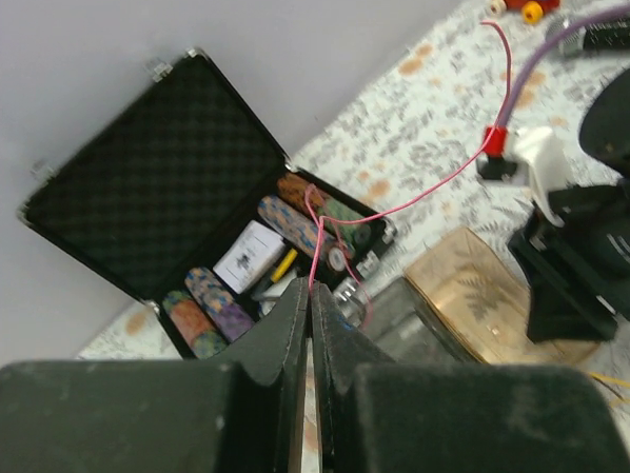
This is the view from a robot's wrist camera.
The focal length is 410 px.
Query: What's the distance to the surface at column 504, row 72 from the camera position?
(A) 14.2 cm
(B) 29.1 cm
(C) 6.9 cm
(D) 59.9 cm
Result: (D) 59.9 cm
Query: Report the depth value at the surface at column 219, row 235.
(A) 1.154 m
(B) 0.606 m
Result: (B) 0.606 m
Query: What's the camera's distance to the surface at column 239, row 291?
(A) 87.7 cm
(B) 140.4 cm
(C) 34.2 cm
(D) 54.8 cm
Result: (D) 54.8 cm
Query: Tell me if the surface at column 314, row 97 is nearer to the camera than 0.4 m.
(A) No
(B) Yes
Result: (A) No
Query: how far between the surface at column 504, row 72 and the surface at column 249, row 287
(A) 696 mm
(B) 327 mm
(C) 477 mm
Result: (C) 477 mm
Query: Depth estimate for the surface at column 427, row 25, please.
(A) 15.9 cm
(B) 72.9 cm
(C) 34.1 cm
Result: (B) 72.9 cm
